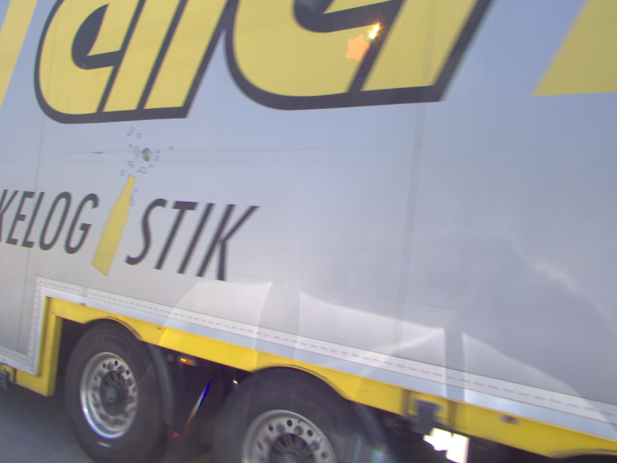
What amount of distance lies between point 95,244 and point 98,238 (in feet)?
0.22

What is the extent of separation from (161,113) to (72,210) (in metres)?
0.93

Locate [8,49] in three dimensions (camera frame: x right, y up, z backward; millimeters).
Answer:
(-2343, 1365, -3344)

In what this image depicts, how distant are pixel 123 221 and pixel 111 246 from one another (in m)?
0.18

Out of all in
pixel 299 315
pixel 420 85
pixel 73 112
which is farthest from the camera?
pixel 73 112

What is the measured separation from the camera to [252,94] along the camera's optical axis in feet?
7.68

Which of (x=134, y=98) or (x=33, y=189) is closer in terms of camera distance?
(x=134, y=98)

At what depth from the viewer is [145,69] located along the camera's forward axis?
2.70 meters

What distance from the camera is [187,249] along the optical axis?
2429 mm

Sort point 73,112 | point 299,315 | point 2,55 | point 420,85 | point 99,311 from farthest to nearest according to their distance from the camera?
1. point 2,55
2. point 73,112
3. point 99,311
4. point 299,315
5. point 420,85

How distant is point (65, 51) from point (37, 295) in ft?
5.44

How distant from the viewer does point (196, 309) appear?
93.2 inches

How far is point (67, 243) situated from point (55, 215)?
23 centimetres

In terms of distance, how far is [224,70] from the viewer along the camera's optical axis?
2463mm

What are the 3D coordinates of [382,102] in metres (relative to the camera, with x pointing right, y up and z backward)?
(0.32, 0.54, -2.05)

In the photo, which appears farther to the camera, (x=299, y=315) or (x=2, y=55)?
(x=2, y=55)

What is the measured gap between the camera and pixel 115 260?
261 cm

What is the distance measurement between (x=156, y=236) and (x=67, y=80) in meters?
1.38

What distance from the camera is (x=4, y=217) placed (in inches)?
126

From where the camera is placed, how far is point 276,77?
226 cm

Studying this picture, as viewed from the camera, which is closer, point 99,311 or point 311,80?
point 311,80

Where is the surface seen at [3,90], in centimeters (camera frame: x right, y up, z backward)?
(-238, 106, -333)

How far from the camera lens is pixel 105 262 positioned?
2687 mm
